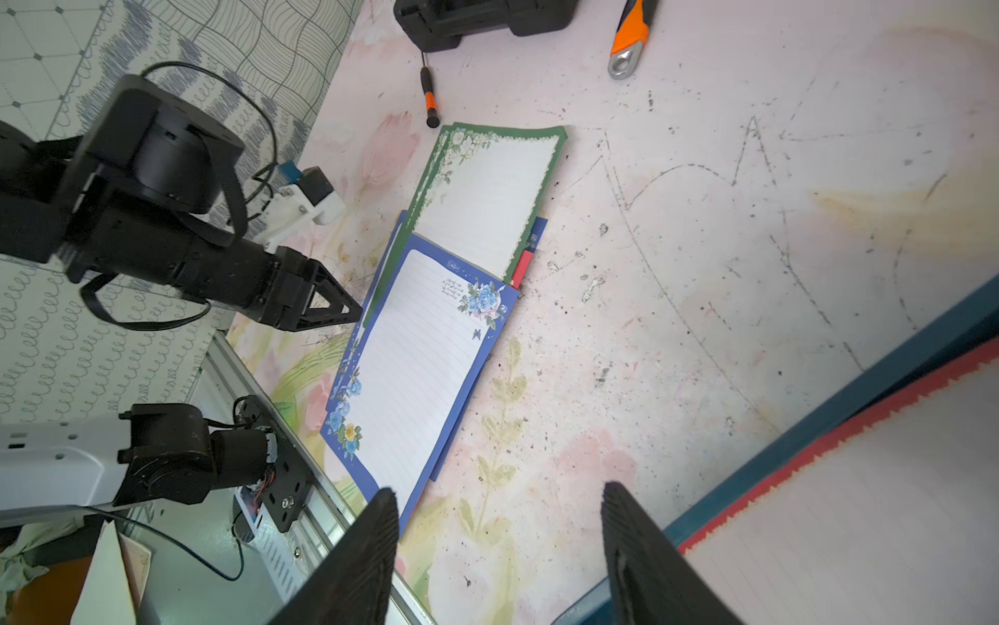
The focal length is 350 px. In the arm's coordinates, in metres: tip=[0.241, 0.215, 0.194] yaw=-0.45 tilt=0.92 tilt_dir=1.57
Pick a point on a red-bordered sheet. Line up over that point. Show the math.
Red-bordered sheet: at (865, 487)
Where the gripper would land: (627, 465)
Gap right in the image ≈ 0.117 m
Gap up in the image ≈ -0.005 m
Image right, in the arm's axes = (cos(yaw), sin(yaw)) = (cos(-0.45), sin(-0.45)) = (0.900, -0.435)
Image up, in the arm's axes = (-sin(yaw), cos(yaw)) = (0.435, 0.900)
Move = gap right · image right + gap up · image up = 0.117 · (0.900, -0.435) + (-0.005) · (0.435, 0.900) = (0.103, -0.055) m
Target = tip + move = (0.241, 0.215) + (0.103, -0.055) = (0.344, 0.160) m
Length of the move = √(0.103² + (-0.055)²) = 0.117 m
Lined up before moving (within 0.02 m)? 0.117 ≥ 0.02, so no
